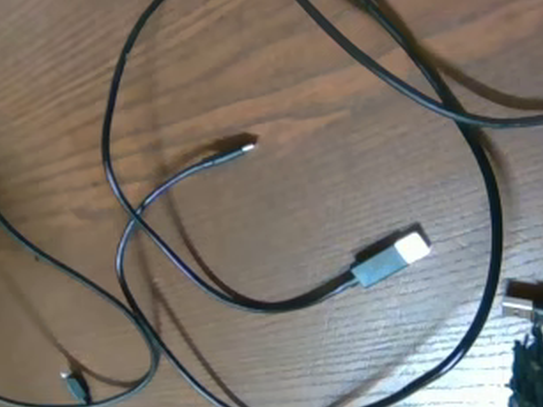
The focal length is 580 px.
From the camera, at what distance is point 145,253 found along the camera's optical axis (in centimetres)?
37.6

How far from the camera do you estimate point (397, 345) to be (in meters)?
0.316

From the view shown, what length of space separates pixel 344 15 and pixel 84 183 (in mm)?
206

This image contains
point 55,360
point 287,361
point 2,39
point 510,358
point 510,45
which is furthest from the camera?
point 55,360

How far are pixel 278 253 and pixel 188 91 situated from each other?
0.110 meters

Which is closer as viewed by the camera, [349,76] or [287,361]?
[349,76]

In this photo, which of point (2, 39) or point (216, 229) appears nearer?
point (216, 229)

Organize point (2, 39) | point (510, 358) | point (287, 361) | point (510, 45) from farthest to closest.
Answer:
point (2, 39) → point (287, 361) → point (510, 358) → point (510, 45)

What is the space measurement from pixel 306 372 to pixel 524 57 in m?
0.201

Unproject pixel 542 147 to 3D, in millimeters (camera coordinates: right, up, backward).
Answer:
(119, 25, -271)

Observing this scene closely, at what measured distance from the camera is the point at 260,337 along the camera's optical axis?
1.151 ft

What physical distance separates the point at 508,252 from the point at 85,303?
0.281m

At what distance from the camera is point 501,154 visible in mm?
279

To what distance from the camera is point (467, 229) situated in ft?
0.953

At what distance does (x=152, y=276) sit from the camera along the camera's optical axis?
37.7 centimetres

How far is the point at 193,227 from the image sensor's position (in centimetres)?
35.6

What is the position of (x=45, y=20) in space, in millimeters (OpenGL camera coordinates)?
(-155, 125, -377)

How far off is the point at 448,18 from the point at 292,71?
80 mm

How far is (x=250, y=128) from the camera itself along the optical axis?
1.079 ft

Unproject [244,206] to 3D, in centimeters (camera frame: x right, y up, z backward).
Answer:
(-1.7, -0.2, -33.9)

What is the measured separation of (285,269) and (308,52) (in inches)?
4.79

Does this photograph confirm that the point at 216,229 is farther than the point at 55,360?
No

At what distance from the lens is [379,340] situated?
320 mm
